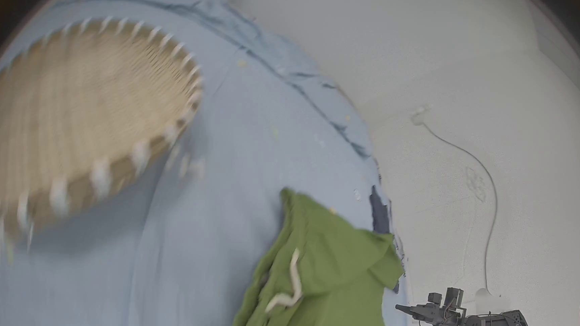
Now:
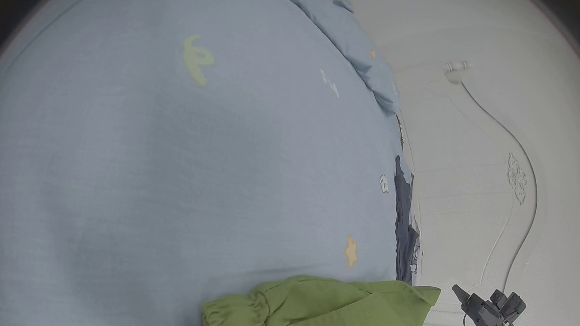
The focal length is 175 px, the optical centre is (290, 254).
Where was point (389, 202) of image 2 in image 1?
[363, 208]
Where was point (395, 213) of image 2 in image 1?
[370, 217]
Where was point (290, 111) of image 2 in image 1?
[302, 152]
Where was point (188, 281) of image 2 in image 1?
[278, 183]
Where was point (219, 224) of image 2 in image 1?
[285, 175]
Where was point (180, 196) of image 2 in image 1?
[277, 165]
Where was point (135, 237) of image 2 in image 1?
[268, 167]
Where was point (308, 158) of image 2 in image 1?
[309, 169]
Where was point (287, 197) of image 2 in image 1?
[303, 177]
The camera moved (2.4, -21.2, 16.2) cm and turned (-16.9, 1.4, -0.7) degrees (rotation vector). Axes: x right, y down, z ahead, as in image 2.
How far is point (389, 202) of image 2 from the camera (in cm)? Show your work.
Same point in image 1: (363, 208)
Lens distortion: too large to triangulate
Depth ~ 37.2 cm
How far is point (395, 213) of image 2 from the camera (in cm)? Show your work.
Same point in image 1: (370, 217)
Lens distortion: too large to triangulate
Depth ~ 41.8 cm
